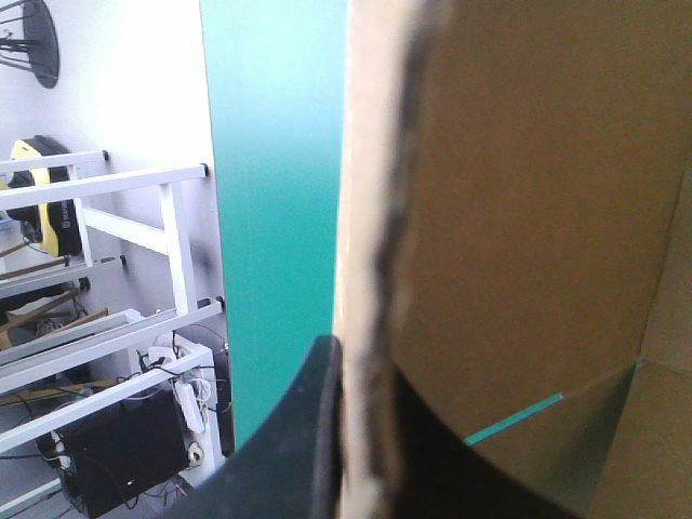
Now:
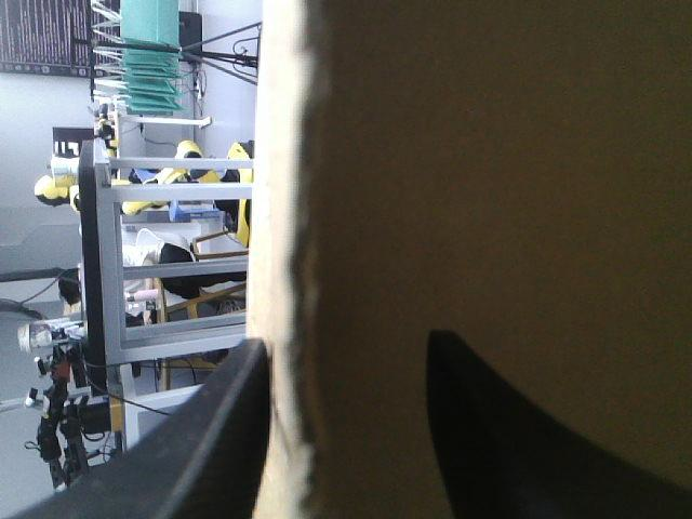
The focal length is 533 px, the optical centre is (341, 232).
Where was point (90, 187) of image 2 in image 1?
out of view
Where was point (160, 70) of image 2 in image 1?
out of view
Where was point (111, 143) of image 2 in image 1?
out of view
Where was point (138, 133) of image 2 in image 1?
out of view
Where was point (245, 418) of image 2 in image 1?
on the gripper
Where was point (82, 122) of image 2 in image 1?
out of view
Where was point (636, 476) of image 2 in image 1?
on the gripper
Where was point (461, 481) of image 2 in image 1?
on the gripper
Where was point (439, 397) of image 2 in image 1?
on the gripper
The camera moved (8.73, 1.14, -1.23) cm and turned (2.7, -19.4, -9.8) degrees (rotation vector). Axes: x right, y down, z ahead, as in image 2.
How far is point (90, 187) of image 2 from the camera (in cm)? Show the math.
Match in image 1: out of view, so can't triangulate
Depth ≈ 154.7 cm
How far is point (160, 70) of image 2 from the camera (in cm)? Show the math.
Match in image 1: out of view, so can't triangulate
Depth ≈ 305.0 cm
